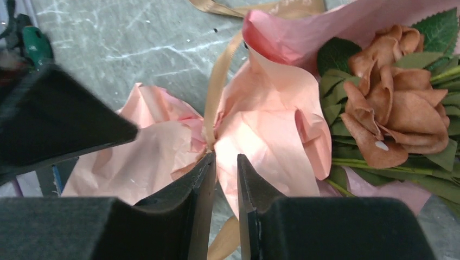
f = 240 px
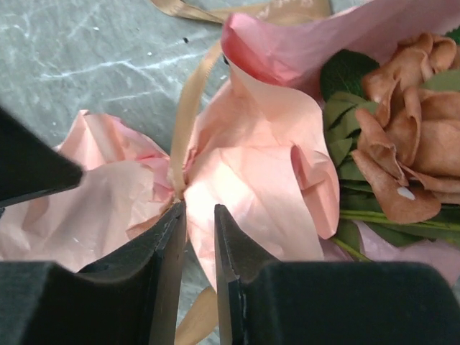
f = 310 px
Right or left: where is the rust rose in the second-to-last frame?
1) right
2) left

1

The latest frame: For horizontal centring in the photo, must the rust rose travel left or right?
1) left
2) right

1

